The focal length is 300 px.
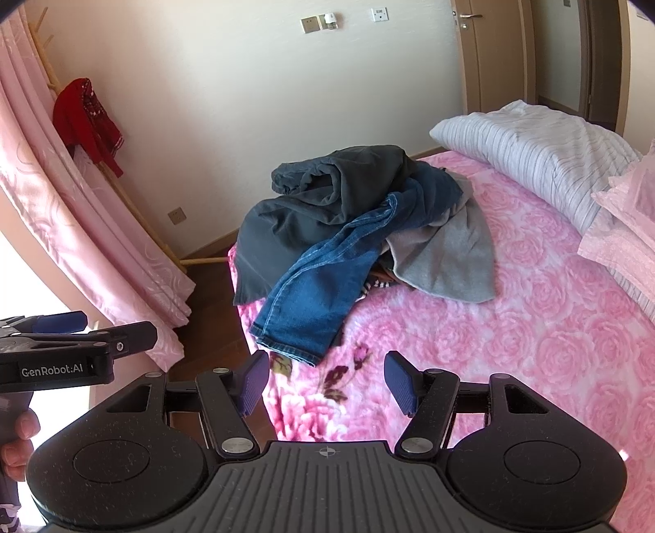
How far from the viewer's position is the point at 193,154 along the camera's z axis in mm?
1352

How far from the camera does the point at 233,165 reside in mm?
1490

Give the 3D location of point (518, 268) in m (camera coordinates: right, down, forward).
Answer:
(0.420, -0.032, 0.585)

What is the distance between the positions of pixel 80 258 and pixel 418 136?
196.9cm

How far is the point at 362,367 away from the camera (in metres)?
0.53

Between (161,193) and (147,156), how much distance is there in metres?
0.23

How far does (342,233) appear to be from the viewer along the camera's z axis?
0.45 metres

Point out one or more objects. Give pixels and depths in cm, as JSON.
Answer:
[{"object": "light grey garment", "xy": [446, 254], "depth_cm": 59.8}, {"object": "pink floral bed", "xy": [491, 349], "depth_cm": 50.4}]

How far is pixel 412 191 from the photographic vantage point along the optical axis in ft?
1.67

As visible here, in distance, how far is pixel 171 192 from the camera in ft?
4.65

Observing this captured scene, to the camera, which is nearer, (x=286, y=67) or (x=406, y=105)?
(x=286, y=67)

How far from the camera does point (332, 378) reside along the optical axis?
20.97 inches

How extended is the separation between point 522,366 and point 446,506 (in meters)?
0.56

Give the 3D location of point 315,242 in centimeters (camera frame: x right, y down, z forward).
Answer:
(-2.5, -6.8, 52.1)

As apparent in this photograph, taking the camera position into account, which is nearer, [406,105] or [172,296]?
[172,296]

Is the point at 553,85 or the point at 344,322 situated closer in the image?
the point at 344,322

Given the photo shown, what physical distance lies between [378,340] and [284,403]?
21.0 cm

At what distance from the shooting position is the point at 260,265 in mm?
595
